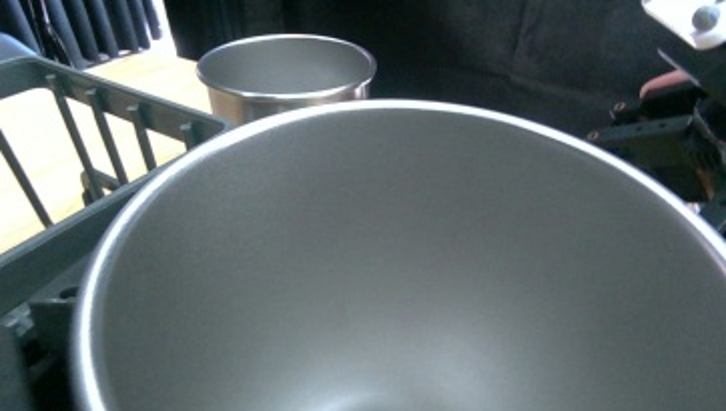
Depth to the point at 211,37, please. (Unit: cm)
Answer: Roughly 125.9cm.
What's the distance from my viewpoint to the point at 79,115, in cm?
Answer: Roughly 32.8cm.
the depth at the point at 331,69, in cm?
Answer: Roughly 22.0cm.
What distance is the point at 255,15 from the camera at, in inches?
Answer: Roughly 51.0in.
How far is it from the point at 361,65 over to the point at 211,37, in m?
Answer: Roughly 1.215m.
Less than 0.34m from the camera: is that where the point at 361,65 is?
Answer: Yes.
